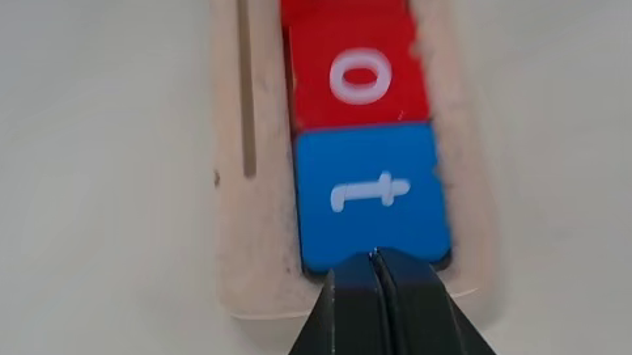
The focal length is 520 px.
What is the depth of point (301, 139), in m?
0.11
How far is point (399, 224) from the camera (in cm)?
10.7
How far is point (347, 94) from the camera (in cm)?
11.7
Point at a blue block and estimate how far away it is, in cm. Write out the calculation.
Pixel: (369, 185)
Endpoints: (298, 203), (442, 191)
Span in the image = √((442 - 298)² + (203 - 191)²) = 144 px
True span ≈ 3.0 cm
Distance from the camera = focal length × true span / span in the image = 520 × 3.0 / 144 = 10.8 cm
